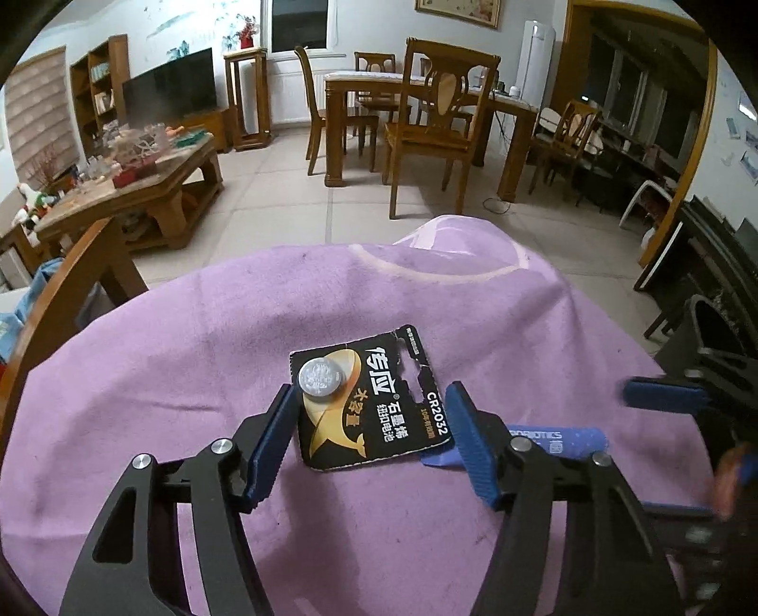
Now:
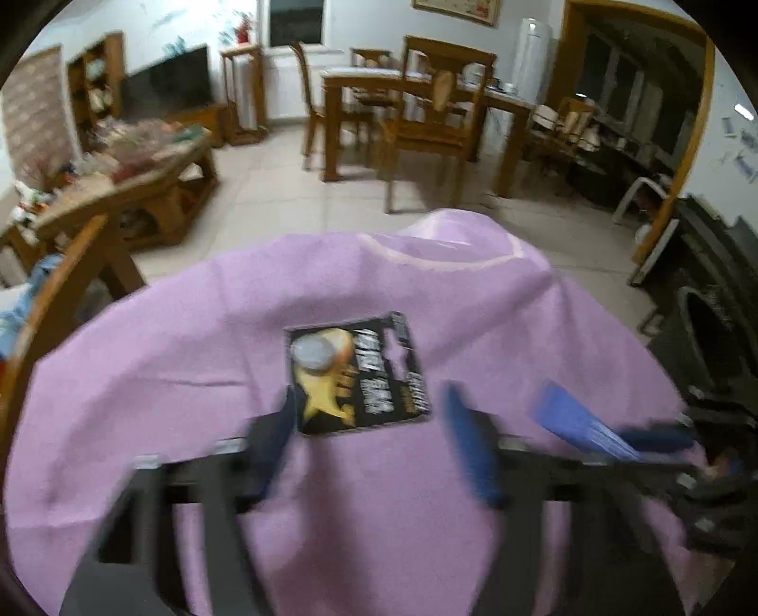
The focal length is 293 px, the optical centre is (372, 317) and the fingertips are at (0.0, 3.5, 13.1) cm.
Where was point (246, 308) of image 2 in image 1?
[225, 328]
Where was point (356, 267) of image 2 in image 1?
[345, 282]
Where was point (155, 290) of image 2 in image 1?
[137, 305]
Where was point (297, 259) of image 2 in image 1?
[281, 275]
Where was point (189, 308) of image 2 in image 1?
[169, 327]
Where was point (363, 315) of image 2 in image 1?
[363, 334]
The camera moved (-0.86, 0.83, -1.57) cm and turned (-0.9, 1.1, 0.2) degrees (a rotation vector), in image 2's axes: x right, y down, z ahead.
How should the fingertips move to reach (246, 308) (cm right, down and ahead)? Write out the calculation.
Match in image 1: (225, 328)
Lens distortion: too large to triangulate
Depth by eye ≈ 15.4 cm
Right of the camera ≈ -7.1 cm
Down from the camera ≈ -0.5 cm
From the fingertips = (right, down, depth) - fingertips = (-7.1, -0.5, 15.4) - (0.0, 3.5, 13.1) = (-7.1, -4.0, 2.3) cm
If I closed now, would that point be between the fingertips? no
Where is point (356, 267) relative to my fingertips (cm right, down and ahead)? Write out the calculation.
Match in image 1: (345, 282)
Lens distortion: small
Corrected for the turn = (345, 282) rotated by (0.9, -1.1, -0.2) degrees = (339, 277)
Shift in x = 339 - 356 = -17 px
Pixels from centre = 339 - 372 = -33 px
Depth = (focal length · move right - pixels from centre · move ahead) / shift = (293 · (-0.86) - (-33) · (-1.57)) / (-17) = (-251.98 - 51.81) / (-17) = -303.79 / (-17) = 17.9 cm
Right of the camera = (x - centre x) · depth / focal length = (356 - 372) · 17.9 / 293 = -1.0 cm
Down from the camera = (y - centre y) · depth / focal length = (267 - 317) · 17.9 / 293 = -3.1 cm
From the fingertips = (right, down, depth) - fingertips = (-1.0, -3.1, 17.9) - (0.0, 3.5, 13.1) = (-1.0, -6.6, 4.8) cm
If I closed now, would that point be between the fingertips? no
